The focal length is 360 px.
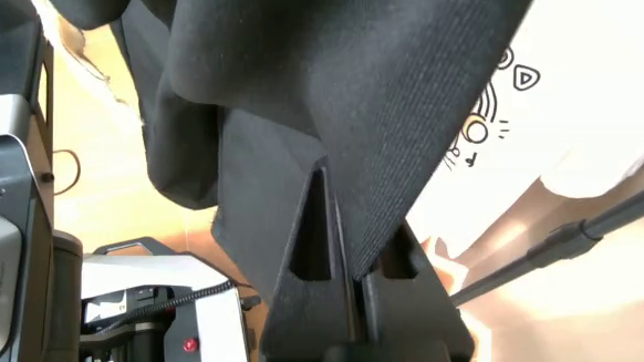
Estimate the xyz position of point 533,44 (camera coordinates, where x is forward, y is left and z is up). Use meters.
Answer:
(0.442, -0.260, 0.167)

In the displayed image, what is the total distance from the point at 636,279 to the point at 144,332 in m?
1.01

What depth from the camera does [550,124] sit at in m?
0.46

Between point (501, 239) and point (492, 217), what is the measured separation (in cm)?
30.2

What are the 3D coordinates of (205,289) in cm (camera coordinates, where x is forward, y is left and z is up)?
(87.4, 29.0, -26.9)

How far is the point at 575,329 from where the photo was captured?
30.35 inches

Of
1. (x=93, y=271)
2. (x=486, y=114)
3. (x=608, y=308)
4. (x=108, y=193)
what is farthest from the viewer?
(x=108, y=193)

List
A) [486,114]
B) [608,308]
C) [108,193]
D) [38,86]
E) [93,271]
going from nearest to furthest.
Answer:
[38,86], [486,114], [608,308], [93,271], [108,193]

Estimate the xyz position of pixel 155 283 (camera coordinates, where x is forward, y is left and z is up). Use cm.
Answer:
(87.7, 41.7, -25.7)

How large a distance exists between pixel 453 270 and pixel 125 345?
0.93 metres

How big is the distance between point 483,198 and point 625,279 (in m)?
0.28

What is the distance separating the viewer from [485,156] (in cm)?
55.7

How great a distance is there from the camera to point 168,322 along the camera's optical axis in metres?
0.86

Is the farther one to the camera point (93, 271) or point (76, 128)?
point (76, 128)

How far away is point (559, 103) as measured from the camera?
44.2 centimetres

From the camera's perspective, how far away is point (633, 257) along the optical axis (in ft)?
1.91

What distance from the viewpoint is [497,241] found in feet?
3.04

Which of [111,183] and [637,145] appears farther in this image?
[111,183]

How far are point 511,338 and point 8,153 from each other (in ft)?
3.91

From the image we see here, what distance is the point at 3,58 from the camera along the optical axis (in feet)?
1.18

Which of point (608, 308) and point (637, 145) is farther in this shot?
point (608, 308)

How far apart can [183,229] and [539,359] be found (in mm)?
1115

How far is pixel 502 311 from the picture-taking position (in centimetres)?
102.4
